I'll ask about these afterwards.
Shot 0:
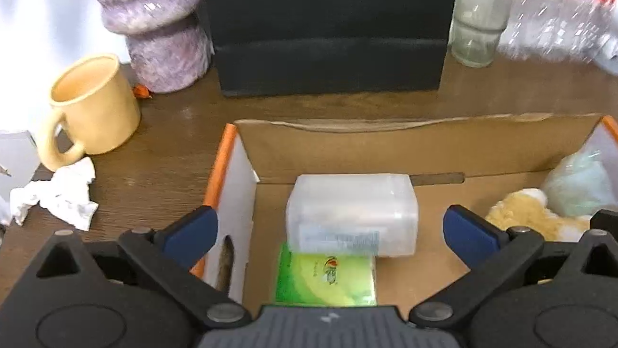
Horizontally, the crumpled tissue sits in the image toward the left.
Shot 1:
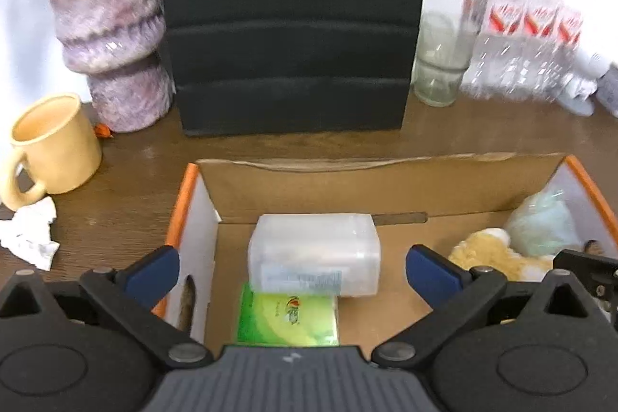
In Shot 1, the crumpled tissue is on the left.
